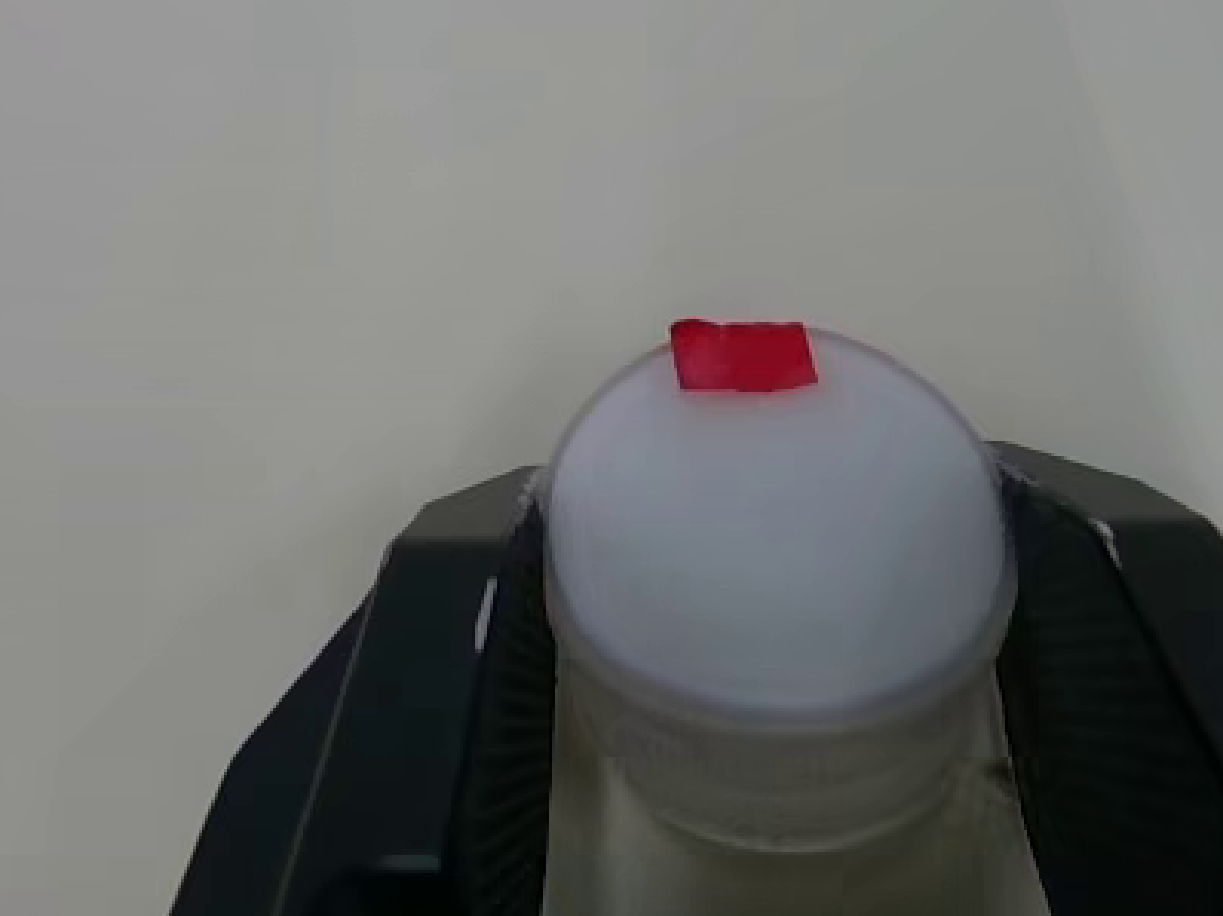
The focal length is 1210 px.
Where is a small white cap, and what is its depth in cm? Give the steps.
Location: (780, 568)
Endpoints: (552, 615), (1013, 570)
Apparent size = √((1013 - 552)² + (615 - 570)²) = 463 px
Real size ≈ 3.1 cm
Distance from the camera = focal length · real size / apparent size = 1210 · 3.1 / 463 = 8.1 cm
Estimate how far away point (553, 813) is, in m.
0.09
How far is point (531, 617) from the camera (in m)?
0.08
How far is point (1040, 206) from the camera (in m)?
0.13
